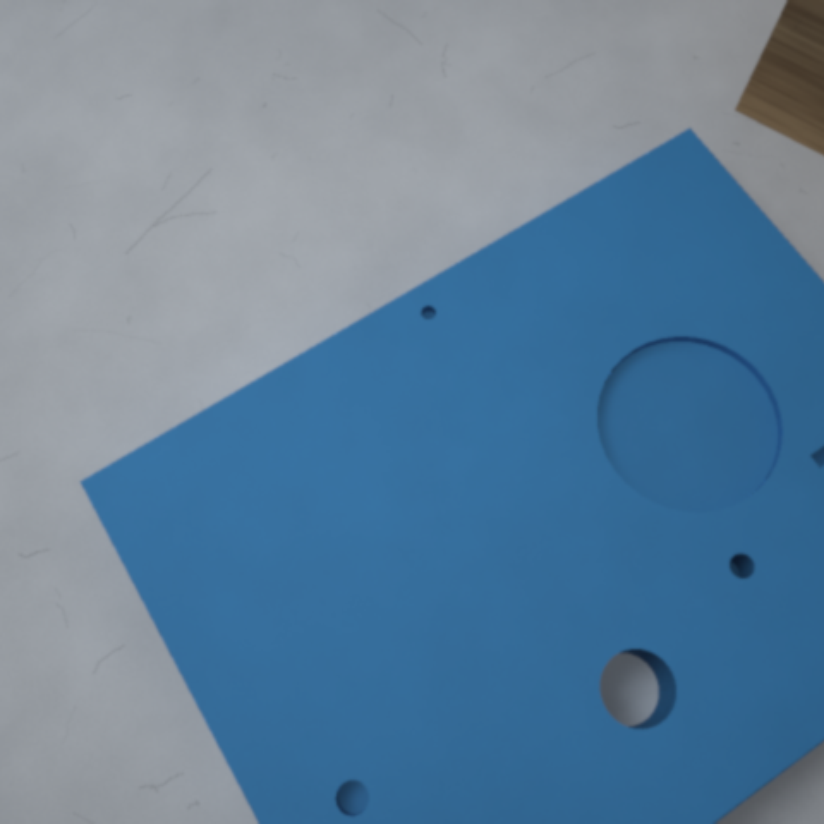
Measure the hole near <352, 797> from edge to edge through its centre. Approx. 0.8cm
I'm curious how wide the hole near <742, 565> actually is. Approx. 0.7cm
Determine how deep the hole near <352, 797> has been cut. Approx. 0.5cm
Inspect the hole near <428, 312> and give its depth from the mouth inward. Approx. 0.4cm
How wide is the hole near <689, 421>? Approx. 5.4cm
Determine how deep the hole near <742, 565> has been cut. Approx. 1.4cm
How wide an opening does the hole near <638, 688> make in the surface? Approx. 2.0cm
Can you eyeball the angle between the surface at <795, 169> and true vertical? Approx. 90 degrees
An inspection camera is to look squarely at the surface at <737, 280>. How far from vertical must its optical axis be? Approx. 0 degrees
